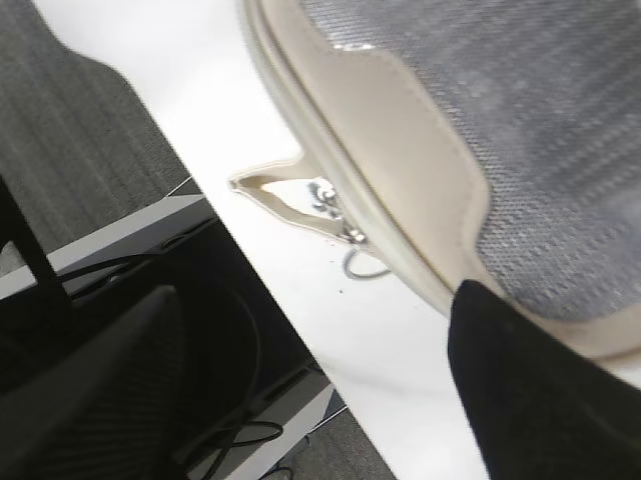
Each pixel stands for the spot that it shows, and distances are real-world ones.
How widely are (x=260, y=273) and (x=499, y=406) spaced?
200mm

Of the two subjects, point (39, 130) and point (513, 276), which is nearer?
point (513, 276)

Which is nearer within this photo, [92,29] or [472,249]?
[472,249]

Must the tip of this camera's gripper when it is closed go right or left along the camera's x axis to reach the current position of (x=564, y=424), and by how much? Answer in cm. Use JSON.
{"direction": "right", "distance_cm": 3.6}

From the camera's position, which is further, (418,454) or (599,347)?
(418,454)

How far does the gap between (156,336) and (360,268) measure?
17.3cm

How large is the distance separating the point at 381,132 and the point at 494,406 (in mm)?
75

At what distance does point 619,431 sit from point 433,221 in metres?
0.075

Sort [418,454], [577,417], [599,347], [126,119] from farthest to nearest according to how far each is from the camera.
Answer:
[126,119] > [418,454] > [599,347] > [577,417]

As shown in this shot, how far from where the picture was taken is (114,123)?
1.244 meters

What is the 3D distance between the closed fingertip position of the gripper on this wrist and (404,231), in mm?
36

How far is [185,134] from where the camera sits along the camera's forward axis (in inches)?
11.37

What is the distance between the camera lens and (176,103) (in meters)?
0.289

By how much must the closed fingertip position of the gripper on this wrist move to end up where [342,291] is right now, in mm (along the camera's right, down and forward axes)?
(12, 13, 149)

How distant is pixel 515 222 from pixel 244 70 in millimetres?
194

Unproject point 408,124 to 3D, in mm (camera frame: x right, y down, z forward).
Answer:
(23, -27, 135)

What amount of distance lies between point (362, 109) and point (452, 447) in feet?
0.665

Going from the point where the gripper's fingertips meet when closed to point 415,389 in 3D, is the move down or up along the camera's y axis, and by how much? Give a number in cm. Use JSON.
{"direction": "down", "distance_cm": 6.4}

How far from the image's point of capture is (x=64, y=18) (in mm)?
305

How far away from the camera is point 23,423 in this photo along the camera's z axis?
0.067 metres

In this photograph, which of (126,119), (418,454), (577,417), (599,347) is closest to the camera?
(577,417)

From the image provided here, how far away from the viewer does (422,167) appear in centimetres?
13.4

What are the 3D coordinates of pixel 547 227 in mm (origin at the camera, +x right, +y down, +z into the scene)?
(57, 1, 126)

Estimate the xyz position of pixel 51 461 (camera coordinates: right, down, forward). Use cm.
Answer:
(-3.5, 3.1, 6.4)

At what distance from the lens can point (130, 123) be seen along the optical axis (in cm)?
123.1

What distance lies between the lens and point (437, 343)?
258mm

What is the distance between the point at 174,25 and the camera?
0.285m
